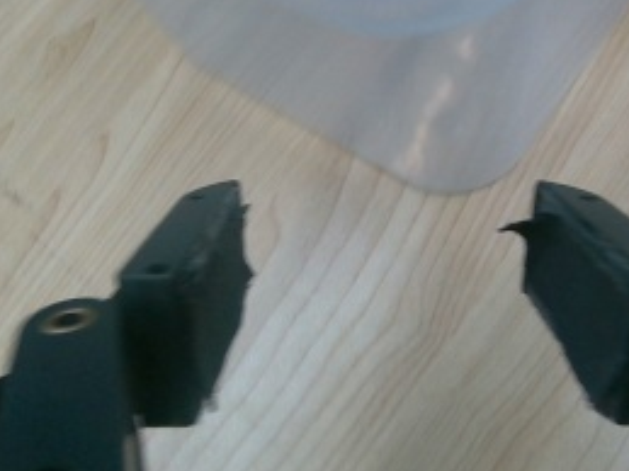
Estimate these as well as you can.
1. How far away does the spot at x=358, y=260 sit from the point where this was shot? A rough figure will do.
approximately 19 cm
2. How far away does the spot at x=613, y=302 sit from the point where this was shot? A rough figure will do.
approximately 7 cm
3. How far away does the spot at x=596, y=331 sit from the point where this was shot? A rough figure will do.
approximately 8 cm
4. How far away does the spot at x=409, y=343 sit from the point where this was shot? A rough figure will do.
approximately 17 cm
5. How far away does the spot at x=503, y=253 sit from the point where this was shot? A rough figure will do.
approximately 17 cm
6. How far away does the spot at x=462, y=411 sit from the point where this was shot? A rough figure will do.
approximately 16 cm
